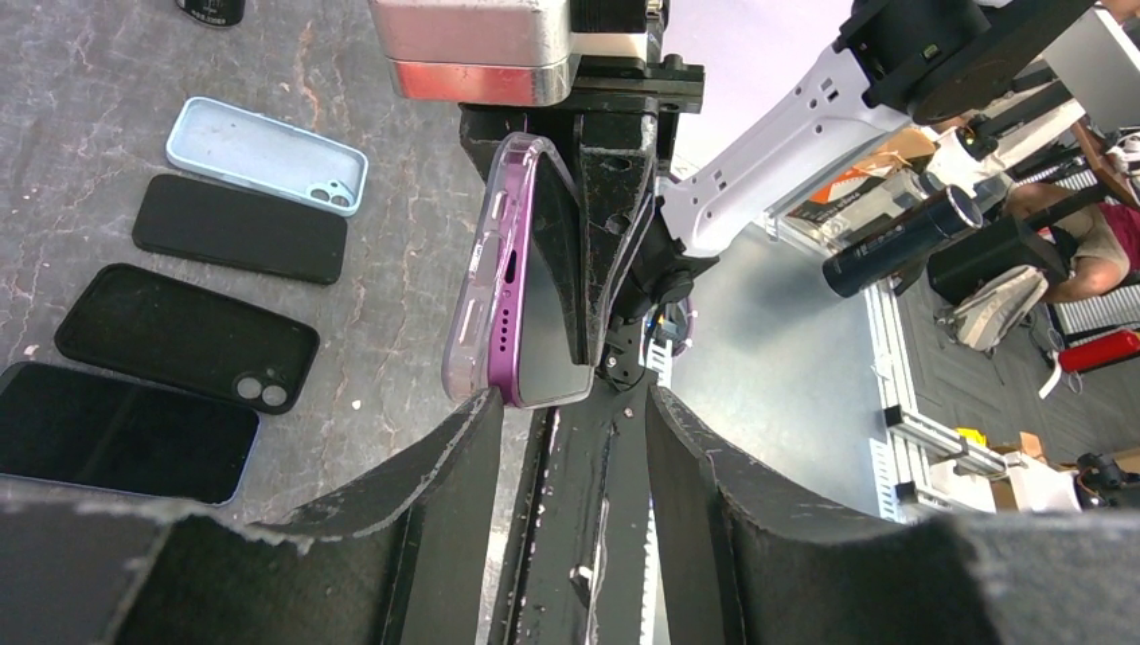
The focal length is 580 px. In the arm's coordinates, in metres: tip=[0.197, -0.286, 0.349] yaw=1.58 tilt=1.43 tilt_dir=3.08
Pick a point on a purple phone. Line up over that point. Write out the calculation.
Purple phone: pixel (508, 352)
Where the gripper would land: (352, 566)
Error right in the picture ≈ -0.019 m (as if seen from straight overhead; perspective puts the point's pixel right of the landing spot)
Error up in the picture ≈ 0.007 m
Picture right, in the arm's axes = (cos(yaw), sin(yaw)) = (cos(1.58), sin(1.58)) = (-0.009, 1.000)
Picture up, in the arm's axes = (-sin(yaw), cos(yaw)) = (-1.000, -0.009)
Move = error right × picture right + error up × picture up = -0.019 × (-0.009, 1.000) + 0.007 × (-1.000, -0.009) = (-0.007, -0.019) m
Target = tip + move = (0.197, -0.286) + (-0.007, -0.019) = (0.190, -0.305) m
Distance to move = √((-0.007)² + (-0.019)²) = 0.02025 m
Lined up before the move (within 0.02 m)? 0.02025 ≥ 0.02, so no
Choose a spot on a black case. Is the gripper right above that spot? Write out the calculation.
Black case: pixel (152, 328)
Where the gripper would land: (352, 566)
Error right in the picture ≈ -0.166 m
Error up in the picture ≈ 0.146 m
Picture right, in the arm's axes = (cos(yaw), sin(yaw)) = (cos(1.58), sin(1.58)) = (-0.009, 1.000)
Picture up, in the arm's axes = (-sin(yaw), cos(yaw)) = (-1.000, -0.009)
Move = error right × picture right + error up × picture up = -0.166 × (-0.009, 1.000) + 0.146 × (-1.000, -0.009) = (-0.145, -0.167) m
Target = tip + move = (0.197, -0.286) + (-0.145, -0.167) = (0.052, -0.453) m
Distance to move = √((-0.145)² + (-0.167)²) = 0.221 m
Lined up (within 0.02 m)? 0.221 ≥ 0.02, so no
